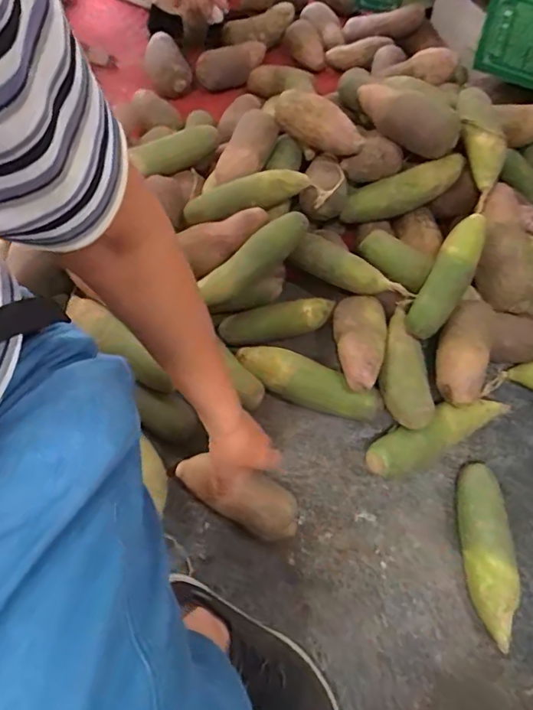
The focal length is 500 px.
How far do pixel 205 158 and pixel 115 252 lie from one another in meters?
0.588

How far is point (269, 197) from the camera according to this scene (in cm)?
74.5

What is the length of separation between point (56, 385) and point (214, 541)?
0.381m

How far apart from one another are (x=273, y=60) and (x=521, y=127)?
1.944 ft

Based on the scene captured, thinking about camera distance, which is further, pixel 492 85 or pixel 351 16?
pixel 351 16

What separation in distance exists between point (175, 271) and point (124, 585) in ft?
0.626

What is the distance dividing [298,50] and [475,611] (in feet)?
3.678

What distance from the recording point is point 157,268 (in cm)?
32.8

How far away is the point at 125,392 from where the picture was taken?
1.083 ft

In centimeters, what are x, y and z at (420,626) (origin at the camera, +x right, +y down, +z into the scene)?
(17.6, 31.2, 57.0)

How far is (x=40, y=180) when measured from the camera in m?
0.218

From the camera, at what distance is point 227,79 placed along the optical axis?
1071 millimetres

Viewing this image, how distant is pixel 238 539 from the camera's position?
2.008 feet

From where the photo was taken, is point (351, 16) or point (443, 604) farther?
point (351, 16)

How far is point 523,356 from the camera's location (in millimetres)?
715

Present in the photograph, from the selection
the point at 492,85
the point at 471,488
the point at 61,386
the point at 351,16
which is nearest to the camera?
the point at 61,386

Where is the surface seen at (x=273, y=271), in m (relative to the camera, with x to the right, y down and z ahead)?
(0.010, -0.120, 0.713)

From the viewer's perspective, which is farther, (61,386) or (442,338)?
(442,338)

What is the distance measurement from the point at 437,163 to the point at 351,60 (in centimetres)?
45.5

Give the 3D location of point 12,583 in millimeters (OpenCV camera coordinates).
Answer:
(-108, 97, 211)

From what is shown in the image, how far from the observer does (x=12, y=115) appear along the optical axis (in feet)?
0.605

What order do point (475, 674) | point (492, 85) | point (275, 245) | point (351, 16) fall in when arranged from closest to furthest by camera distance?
point (475, 674) < point (275, 245) < point (492, 85) < point (351, 16)

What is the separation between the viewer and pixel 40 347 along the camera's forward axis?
1.095ft
